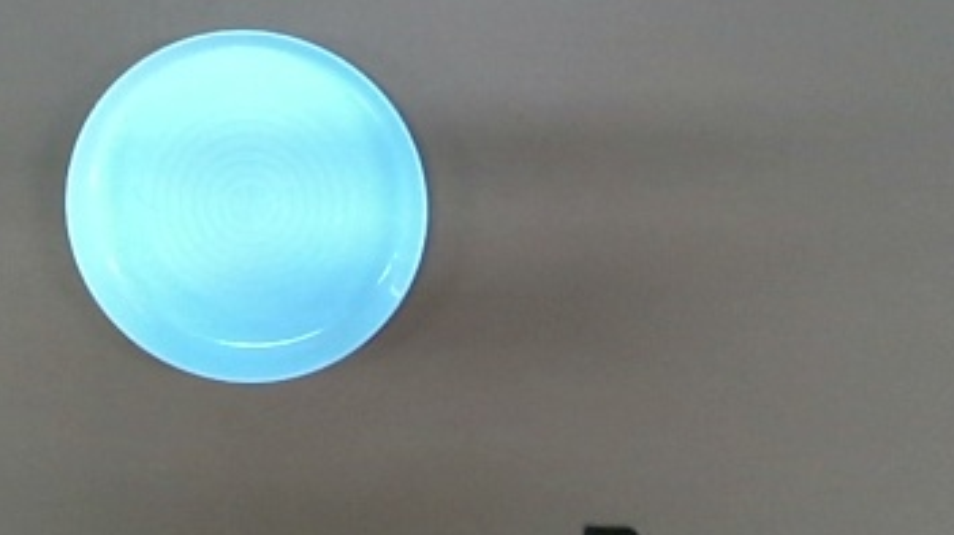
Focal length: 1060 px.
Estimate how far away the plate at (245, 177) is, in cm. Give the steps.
Actual size ≈ 18.4 cm
Edge pixels: (66, 206), (425, 206)
Size in the image = 425 − 66 = 359 px
Distance = focal length × actual size ÷ size in the image = 1060 × 18.4 ÷ 359 = 54.3 cm
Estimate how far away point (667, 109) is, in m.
0.539
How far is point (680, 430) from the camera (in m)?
0.568
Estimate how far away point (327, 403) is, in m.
0.572
